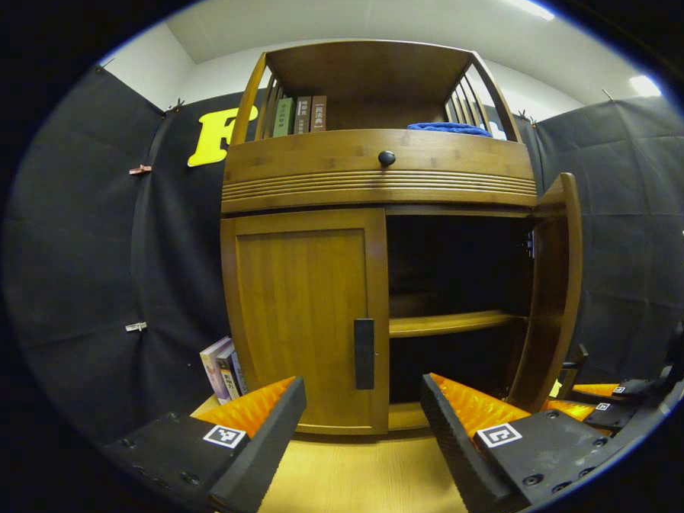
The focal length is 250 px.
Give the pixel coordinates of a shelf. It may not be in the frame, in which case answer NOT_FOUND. (451, 322)
